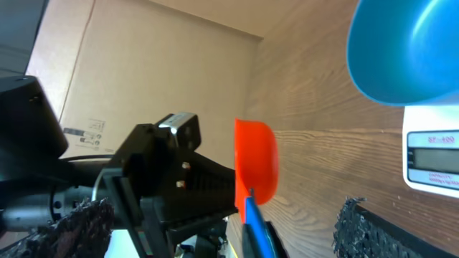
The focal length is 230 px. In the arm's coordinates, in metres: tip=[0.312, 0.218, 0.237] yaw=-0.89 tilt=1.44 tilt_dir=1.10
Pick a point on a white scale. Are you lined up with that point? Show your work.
White scale: pixel (431, 121)
Where the gripper would land if lowered vertically: (242, 215)
Gap right in the picture ~ -0.012 m, ignoring height (the point only appears right of the landing spot because of the viewpoint)
Gap up in the picture ~ 0.127 m
Picture right, in the arm's axes = (cos(yaw), sin(yaw)) = (cos(-0.89), sin(-0.89)) = (0.629, -0.777)
Picture up, in the arm's axes = (-sin(yaw), cos(yaw)) = (0.777, 0.629)
Move = gap right * picture right + gap up * picture up = -0.012 * (0.629, -0.777) + 0.127 * (0.777, 0.629) = (0.091, 0.089) m
Target = tip + move = (0.312, 0.218) + (0.091, 0.089) = (0.403, 0.307) m
Distance to move = sqrt(0.091**2 + 0.089**2) = 0.127 m
Lined up (within 0.02 m)? 0.127 >= 0.02, so no
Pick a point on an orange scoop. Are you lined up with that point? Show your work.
Orange scoop: pixel (255, 146)
Where the gripper would land if lowered vertically: (242, 215)
Gap right in the picture ~ -0.014 m, ignoring height (the point only appears right of the landing spot because of the viewpoint)
Gap up in the picture ~ 0.048 m
Picture right, in the arm's axes = (cos(yaw), sin(yaw)) = (cos(-0.89), sin(-0.89)) = (0.629, -0.777)
Picture up, in the arm's axes = (-sin(yaw), cos(yaw)) = (0.777, 0.629)
Move = gap right * picture right + gap up * picture up = -0.014 * (0.629, -0.777) + 0.048 * (0.777, 0.629) = (0.028, 0.041) m
Target = tip + move = (0.312, 0.218) + (0.028, 0.041) = (0.340, 0.259) m
Distance to move = sqrt(0.028**2 + 0.041**2) = 0.050 m
Lined up (within 0.02 m)? 0.050 >= 0.02, so no
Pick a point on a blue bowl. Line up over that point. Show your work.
Blue bowl: pixel (404, 41)
Where the gripper would land if lowered vertically: (242, 215)
Gap right in the picture ~ 0.025 m
Gap up in the picture ~ 0.206 m
Picture right, in the arm's axes = (cos(yaw), sin(yaw)) = (cos(-0.89), sin(-0.89)) = (0.629, -0.777)
Picture up, in the arm's axes = (-sin(yaw), cos(yaw)) = (0.777, 0.629)
Move = gap right * picture right + gap up * picture up = 0.025 * (0.629, -0.777) + 0.206 * (0.777, 0.629) = (0.176, 0.110) m
Target = tip + move = (0.312, 0.218) + (0.176, 0.110) = (0.488, 0.328) m
Distance to move = sqrt(0.176**2 + 0.110**2) = 0.208 m
Already lined up (within 0.02 m)? 0.208 >= 0.02, so no
